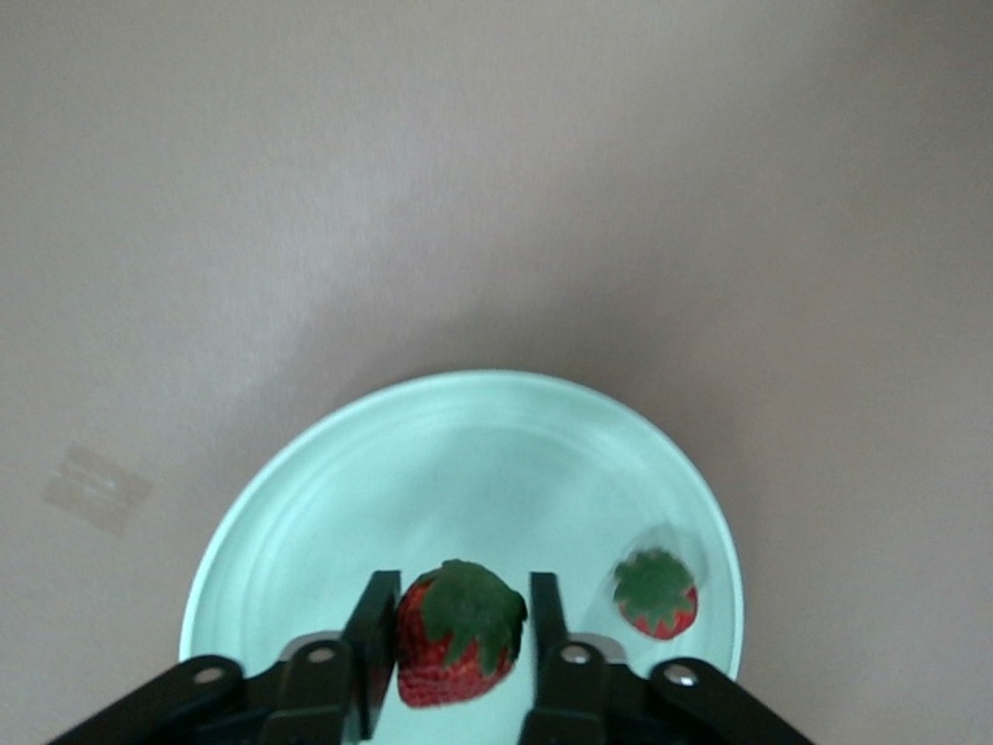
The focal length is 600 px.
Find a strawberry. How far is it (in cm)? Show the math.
Position in the image: (655, 593)
Endpoints: (626, 622), (684, 564)
Size in pixels = sqrt((684 - 626)^2 + (622 - 564)^2) = 82 px
Physical size ≈ 3.1 cm
Depth = focal length * physical size / size in pixels = 600 * 3.1 / 82 = 22.7 cm
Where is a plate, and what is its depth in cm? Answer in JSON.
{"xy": [467, 467], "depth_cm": 22.4}
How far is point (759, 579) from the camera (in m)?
0.254
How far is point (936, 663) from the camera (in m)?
0.272
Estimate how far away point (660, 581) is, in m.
0.223
